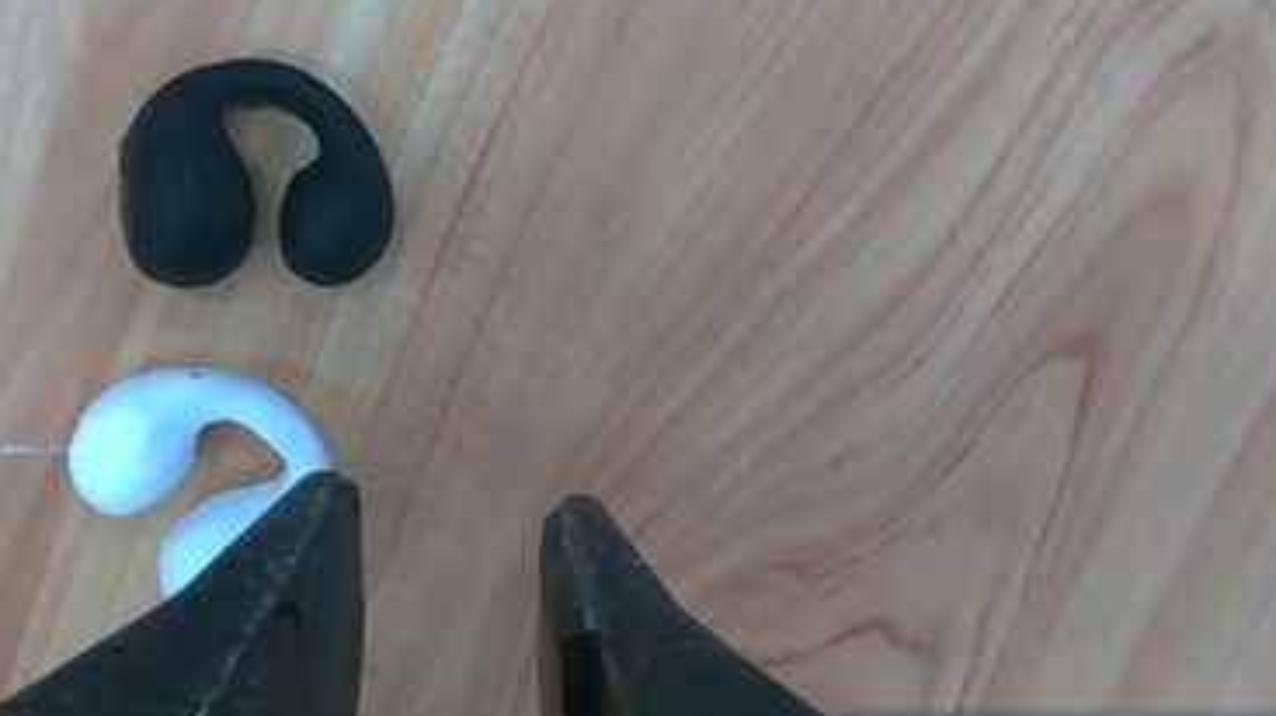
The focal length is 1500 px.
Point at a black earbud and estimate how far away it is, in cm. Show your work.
Position in the image: (186, 179)
Edge pixels: (119, 173), (387, 173)
Apparent span = 387 - 119 = 268 px
Actual span ≈ 2.6 cm
Distance = focal length · actual span / apparent span = 1500 · 2.6 / 268 = 14.6 cm
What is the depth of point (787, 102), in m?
0.161
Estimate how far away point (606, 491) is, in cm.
16.9
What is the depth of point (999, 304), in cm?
17.1
